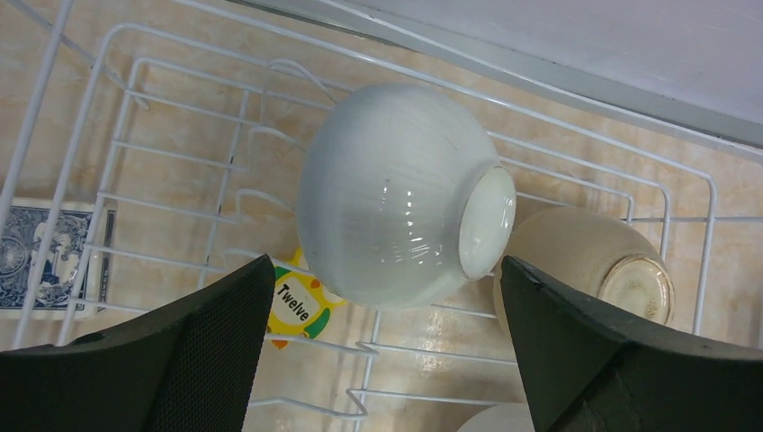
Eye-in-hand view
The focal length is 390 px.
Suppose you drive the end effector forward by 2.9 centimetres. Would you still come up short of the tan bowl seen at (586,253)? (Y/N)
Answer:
Y.
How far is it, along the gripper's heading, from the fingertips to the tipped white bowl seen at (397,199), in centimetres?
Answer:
2.5 centimetres ahead.
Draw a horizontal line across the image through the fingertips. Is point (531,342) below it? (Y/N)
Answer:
Y.
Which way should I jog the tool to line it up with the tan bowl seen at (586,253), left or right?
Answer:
My answer: right.
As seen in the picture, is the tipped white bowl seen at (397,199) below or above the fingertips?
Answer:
The tipped white bowl seen at (397,199) appears above the fingertips in the picture.
